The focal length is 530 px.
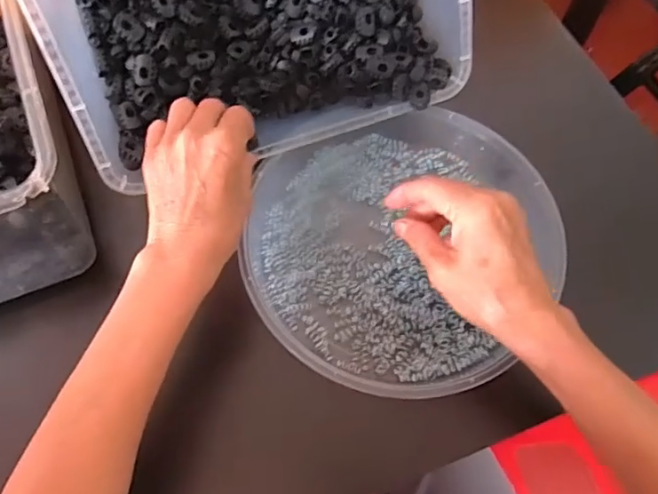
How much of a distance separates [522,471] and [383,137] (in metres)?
0.73

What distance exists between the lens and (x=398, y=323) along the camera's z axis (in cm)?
39.0

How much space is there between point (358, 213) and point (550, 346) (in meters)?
0.19

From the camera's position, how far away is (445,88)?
44.1 cm

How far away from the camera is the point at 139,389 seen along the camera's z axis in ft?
0.98

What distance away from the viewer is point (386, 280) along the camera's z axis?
0.40m

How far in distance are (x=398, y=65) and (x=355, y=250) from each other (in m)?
0.15

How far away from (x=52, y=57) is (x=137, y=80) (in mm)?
72

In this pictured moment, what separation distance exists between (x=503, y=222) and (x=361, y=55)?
0.644 feet

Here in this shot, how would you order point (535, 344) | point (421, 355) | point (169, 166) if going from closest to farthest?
point (535, 344)
point (169, 166)
point (421, 355)

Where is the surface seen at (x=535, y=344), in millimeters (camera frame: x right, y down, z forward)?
(117, 55, 304)

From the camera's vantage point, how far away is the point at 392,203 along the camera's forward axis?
36.3cm

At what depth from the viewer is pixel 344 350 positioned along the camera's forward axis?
38.4 centimetres

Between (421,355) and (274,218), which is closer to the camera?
(421,355)

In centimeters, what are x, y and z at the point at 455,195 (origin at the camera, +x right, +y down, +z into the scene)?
(7.6, -3.1, 31.9)

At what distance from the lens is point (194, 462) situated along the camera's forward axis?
0.42 metres

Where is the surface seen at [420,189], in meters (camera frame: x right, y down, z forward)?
(0.059, -0.037, 0.341)

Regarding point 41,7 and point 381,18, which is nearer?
point 41,7

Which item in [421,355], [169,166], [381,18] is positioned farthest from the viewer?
[381,18]

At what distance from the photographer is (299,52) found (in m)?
0.43

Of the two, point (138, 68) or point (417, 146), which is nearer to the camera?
point (138, 68)

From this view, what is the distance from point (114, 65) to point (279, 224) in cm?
17.4

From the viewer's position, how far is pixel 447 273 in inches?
12.64
